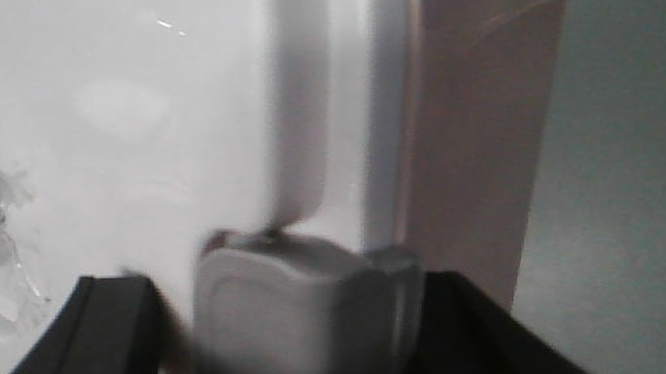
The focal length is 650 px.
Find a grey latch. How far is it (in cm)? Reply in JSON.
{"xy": [306, 323], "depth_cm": 8.0}
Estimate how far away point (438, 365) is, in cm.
8.6
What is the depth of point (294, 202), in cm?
8.7
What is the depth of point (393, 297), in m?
0.085
